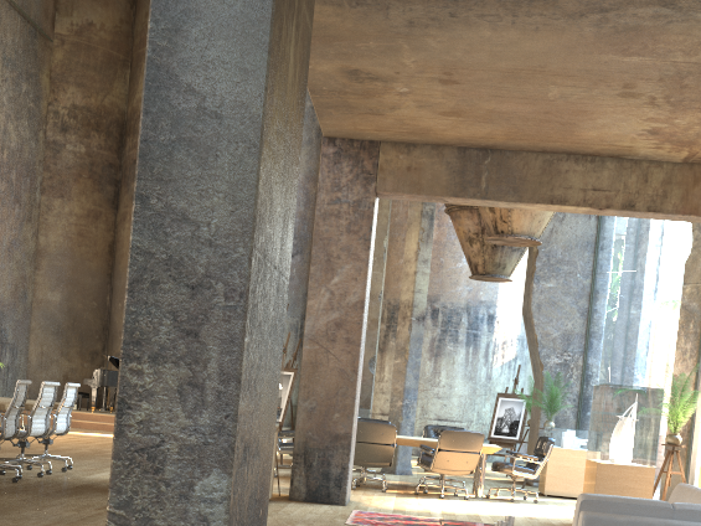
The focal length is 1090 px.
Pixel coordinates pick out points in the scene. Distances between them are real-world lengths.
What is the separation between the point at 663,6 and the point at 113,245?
70.4ft

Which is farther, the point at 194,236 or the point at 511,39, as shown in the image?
the point at 511,39

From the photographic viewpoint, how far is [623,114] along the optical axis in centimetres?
1005

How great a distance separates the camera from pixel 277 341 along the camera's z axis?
15.6 feet

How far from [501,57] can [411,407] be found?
9544mm

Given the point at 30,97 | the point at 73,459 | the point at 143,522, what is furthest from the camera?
the point at 30,97

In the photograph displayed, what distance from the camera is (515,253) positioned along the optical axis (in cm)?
2070

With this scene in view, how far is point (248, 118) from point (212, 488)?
131 cm

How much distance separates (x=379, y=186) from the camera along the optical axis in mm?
11737

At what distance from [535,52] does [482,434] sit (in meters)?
6.16

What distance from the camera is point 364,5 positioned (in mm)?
7966

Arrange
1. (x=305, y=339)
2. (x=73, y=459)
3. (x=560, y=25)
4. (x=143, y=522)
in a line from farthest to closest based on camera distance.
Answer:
(x=73, y=459) → (x=305, y=339) → (x=560, y=25) → (x=143, y=522)

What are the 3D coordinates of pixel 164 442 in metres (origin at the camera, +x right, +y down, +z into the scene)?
(-0.67, 0.64, 3.84)

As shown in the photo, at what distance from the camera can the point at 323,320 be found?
1160cm

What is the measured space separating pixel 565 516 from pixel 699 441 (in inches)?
409

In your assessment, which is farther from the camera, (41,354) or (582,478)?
(41,354)

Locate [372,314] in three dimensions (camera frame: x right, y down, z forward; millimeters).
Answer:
(376, 879, 18553)

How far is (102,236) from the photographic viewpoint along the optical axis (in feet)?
88.7

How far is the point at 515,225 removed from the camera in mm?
16008

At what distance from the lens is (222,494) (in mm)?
3804

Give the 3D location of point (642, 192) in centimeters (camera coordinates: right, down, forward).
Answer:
(298, -69, 1156)

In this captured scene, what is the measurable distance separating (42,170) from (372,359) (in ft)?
37.6

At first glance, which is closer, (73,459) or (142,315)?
(142,315)
